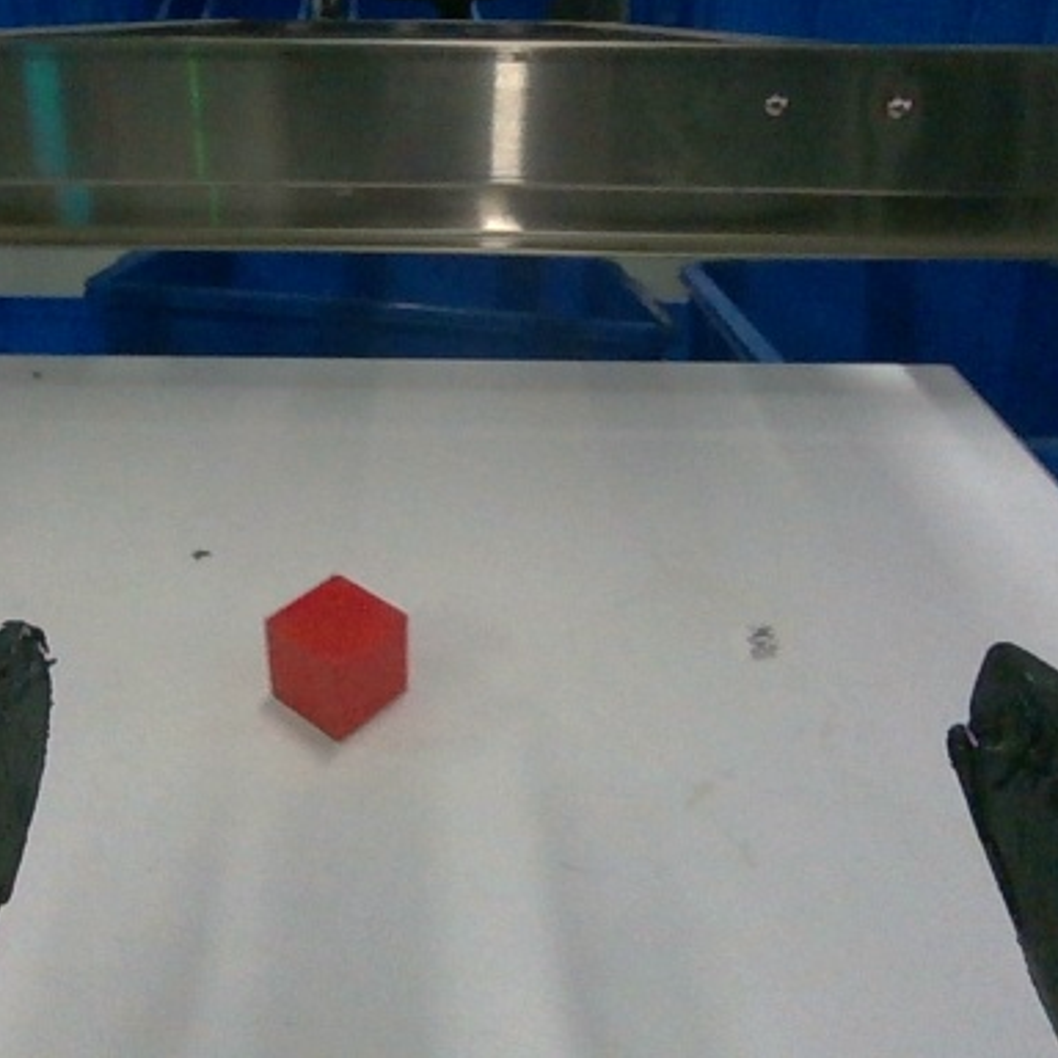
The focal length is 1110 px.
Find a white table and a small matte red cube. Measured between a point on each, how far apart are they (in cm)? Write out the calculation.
White table: pixel (659, 533), depth ≈ 47.4 cm
Small matte red cube: pixel (334, 654), depth ≈ 35.8 cm
Difference across the image ≈ 13.4 cm
Depth difference = 47.4 - 35.8 = 11.6 cm
Total distance = √(difference across the image² + depth difference²) = √(13.4² + 11.6²) = 17.7 cm
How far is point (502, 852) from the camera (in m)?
0.33
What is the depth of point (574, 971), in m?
0.30
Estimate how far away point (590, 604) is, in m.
0.43
